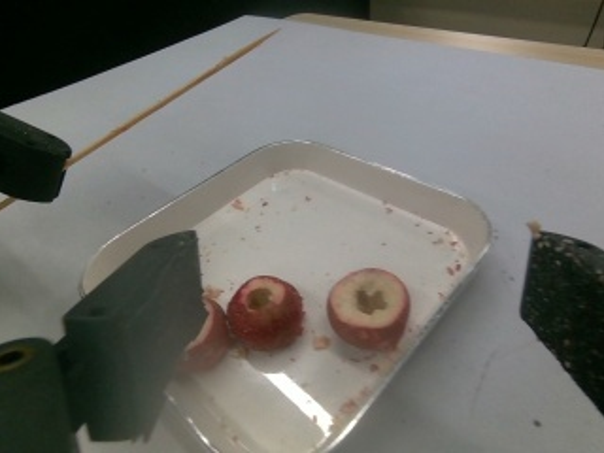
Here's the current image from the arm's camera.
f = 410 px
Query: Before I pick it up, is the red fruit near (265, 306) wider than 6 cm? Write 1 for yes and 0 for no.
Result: 0
